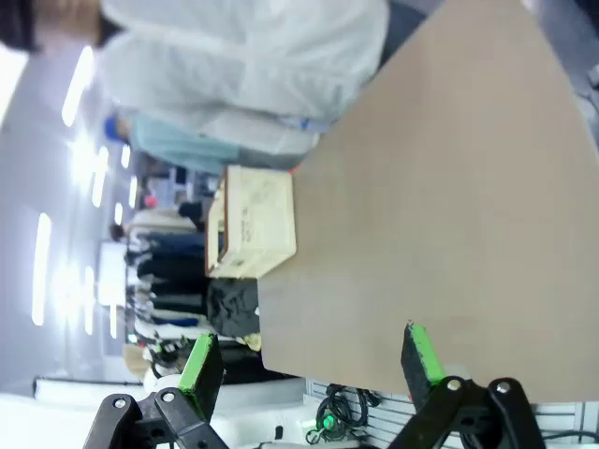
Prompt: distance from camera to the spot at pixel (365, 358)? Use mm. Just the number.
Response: 620

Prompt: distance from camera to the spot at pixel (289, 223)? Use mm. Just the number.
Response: 951

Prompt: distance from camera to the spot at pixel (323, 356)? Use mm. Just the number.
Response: 769

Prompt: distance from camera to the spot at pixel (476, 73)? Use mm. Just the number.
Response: 407

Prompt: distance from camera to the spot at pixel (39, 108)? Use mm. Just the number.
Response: 2169

